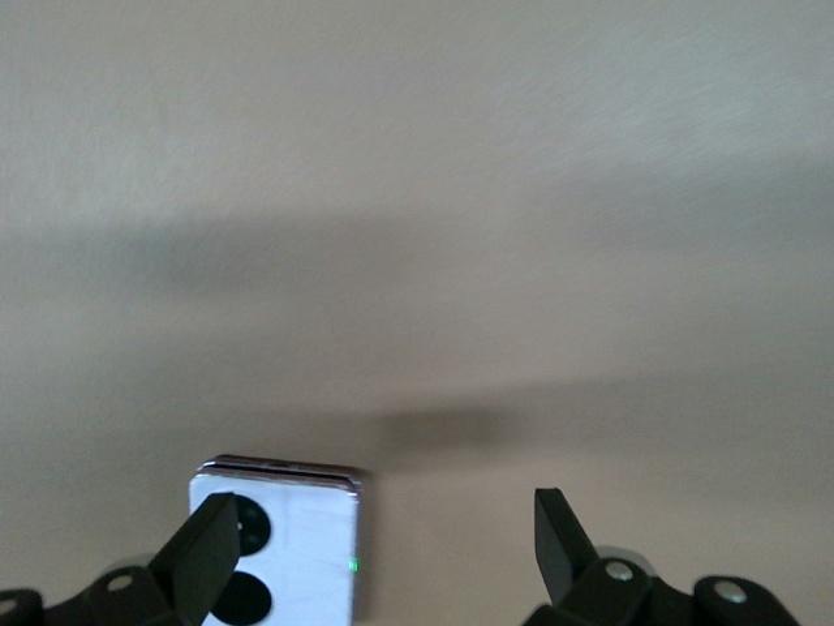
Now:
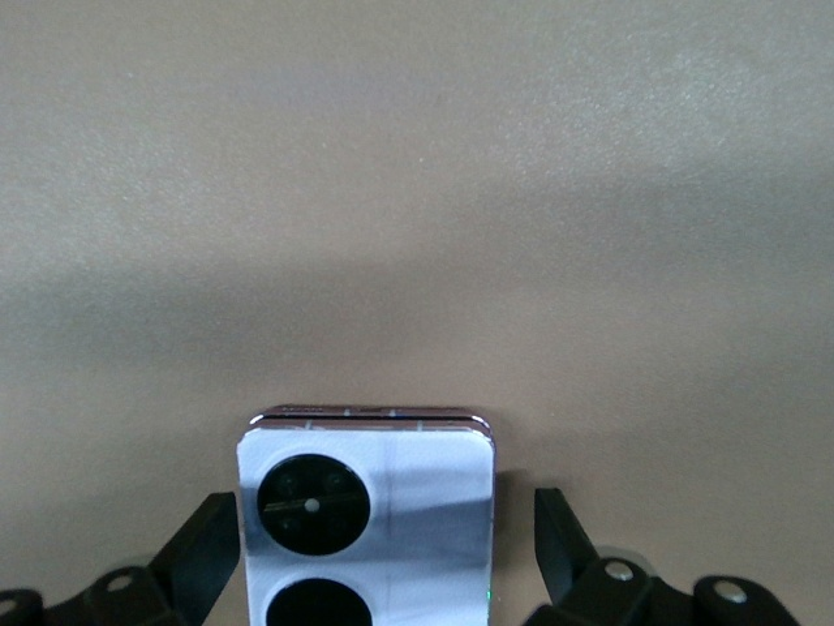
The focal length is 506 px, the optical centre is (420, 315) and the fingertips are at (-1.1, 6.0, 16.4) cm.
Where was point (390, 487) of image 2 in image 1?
[286, 520]
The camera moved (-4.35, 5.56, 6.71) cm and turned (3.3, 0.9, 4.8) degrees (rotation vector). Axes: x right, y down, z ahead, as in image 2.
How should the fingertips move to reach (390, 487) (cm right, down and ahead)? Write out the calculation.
In image 1: (286, 520)
Lens distortion: small
With the camera's turn undone = (286, 520) rotated by (-3.3, -0.9, -4.8) degrees = (293, 567)
Shift in x = 293 - 390 = -97 px
Pixels from centre = 293 - 420 = -127 px
Depth = (focal length * move right - pixels from centre * move ahead) / shift = (506 * (-4.35) - (-127) * 6.71) / (-97) = (-2201.1 - (-852.17)) / (-97) = -1348.93 / (-97) = 13.9 cm
Right of the camera = (x - centre x) * depth / focal length = (390 - 420) * 13.9 / 506 = -0.8 cm
Down from the camera = (y - centre y) * depth / focal length = (487 - 315) * 13.9 / 506 = 4.7 cm
From the fingertips = (right, down, depth) - fingertips = (-0.8, 4.7, 13.9) - (-1.1, 6.0, 16.4) = (0.3, -1.3, -2.5) cm
Would closing now pinch that exact spot? maybe
